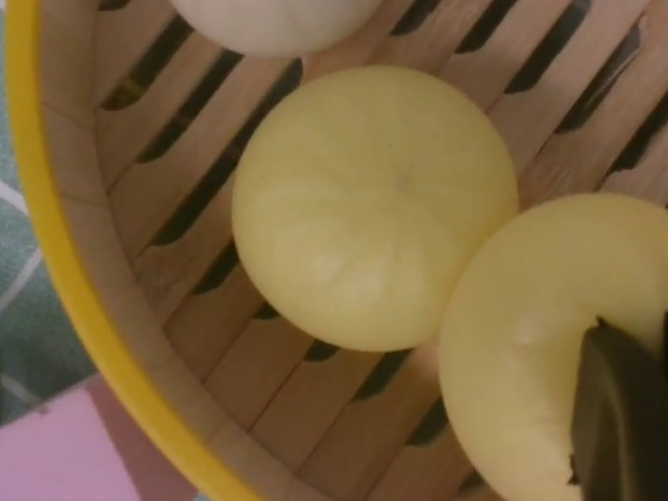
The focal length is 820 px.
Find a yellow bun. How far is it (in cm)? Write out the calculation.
Pixel: (374, 195)
Edges: (288, 319), (445, 83)
Size in the image = √((445 − 288)² + (319 − 83)²) = 283 px
Actual size ≈ 5.2 cm
Distance = focal length × actual size ÷ size in the image = 820 × 5.2 ÷ 283 = 15.1 cm
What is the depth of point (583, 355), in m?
0.11
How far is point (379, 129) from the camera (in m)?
0.14
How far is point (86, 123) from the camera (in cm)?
17.1
